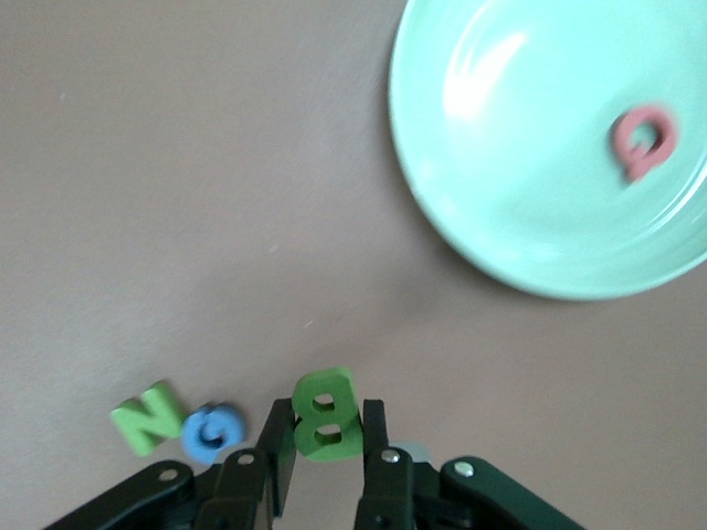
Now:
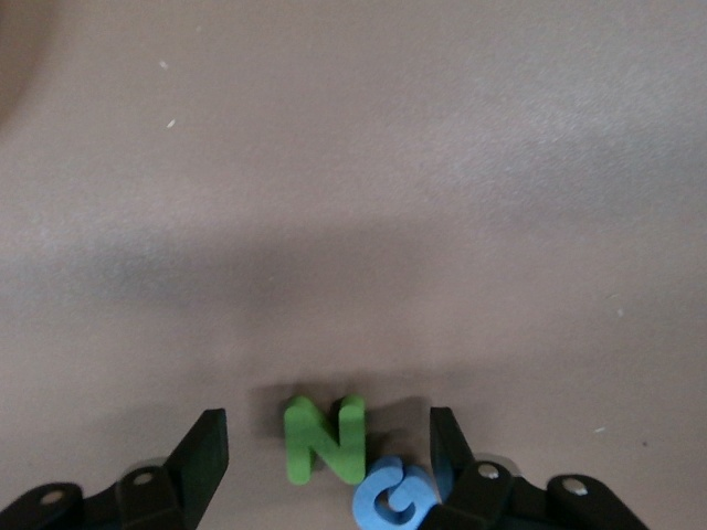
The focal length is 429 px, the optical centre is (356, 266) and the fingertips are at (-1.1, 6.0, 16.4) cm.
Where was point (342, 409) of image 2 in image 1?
[143, 395]
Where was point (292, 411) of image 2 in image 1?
[115, 411]
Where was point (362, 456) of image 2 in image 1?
[175, 418]
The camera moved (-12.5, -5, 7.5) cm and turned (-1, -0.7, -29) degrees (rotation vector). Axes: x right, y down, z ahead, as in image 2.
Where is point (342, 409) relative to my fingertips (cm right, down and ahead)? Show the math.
Same point in image 1: (143, 395)
Lens distortion: small
Corrected for the turn = (143, 395) rotated by (1, 0.7, 29) degrees = (116, 270)
Disparity in x = 116 − 342 = -226 px
Pixels from centre = 116 − 356 = -240 px
Depth = (focal length × move right − pixels from centre × move ahead) ÷ disparity = (429 × (-12.5) − (-240) × 7.5) ÷ (-226) = (-5362.5 − (-1800)) ÷ (-226) = -3562.5 ÷ (-226) = 15.8 cm
Right of the camera = (x − centre x) × depth ÷ focal length = (342 − 356) × 15.8 ÷ 429 = -0.5 cm
Down from the camera = (y − centre y) × depth ÷ focal length = (409 − 266) × 15.8 ÷ 429 = 5.3 cm
Offset = (right, down, depth) − fingertips = (-0.5, 5.3, 15.8) − (-1.1, 6.0, 16.4) = (0.6, -0.7, -0.6) cm
Between the fingers? yes
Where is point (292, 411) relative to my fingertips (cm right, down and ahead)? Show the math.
Same point in image 1: (115, 411)
Lens distortion: small
Corrected for the turn = (115, 411) rotated by (1, 0.7, 29) degrees = (85, 270)
Disparity in x = 85 − 292 = -207 px
Pixels from centre = 85 − 356 = -271 px
Depth = (focal length × move right − pixels from centre × move ahead) ÷ disparity = (429 × (-12.5) − (-271) × 7.5) ÷ (-207) = (-5362.5 − (-2032.5)) ÷ (-207) = -3330 ÷ (-207) = 16.1 cm
Right of the camera = (x − centre x) × depth ÷ focal length = (292 − 356) × 16.1 ÷ 429 = -2.4 cm
Down from the camera = (y − centre y) × depth ÷ focal length = (411 − 266) × 16.1 ÷ 429 = 5.4 cm
Offset = (right, down, depth) − fingertips = (-2.4, 5.4, 16.1) − (-1.1, 6.0, 16.4) = (-1.3, -0.6, -0.3) cm
Between the fingers? yes
